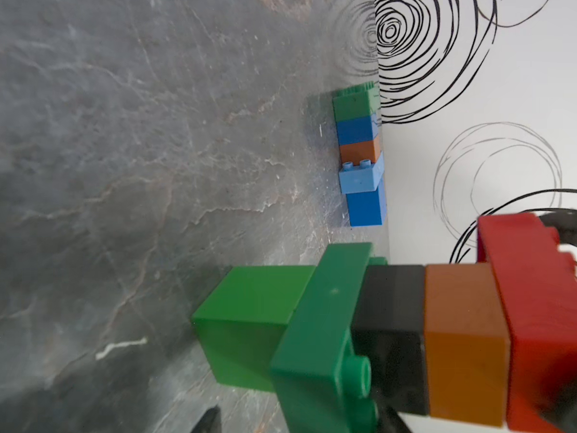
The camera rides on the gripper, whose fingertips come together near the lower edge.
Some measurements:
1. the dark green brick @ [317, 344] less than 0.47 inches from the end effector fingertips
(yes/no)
No.
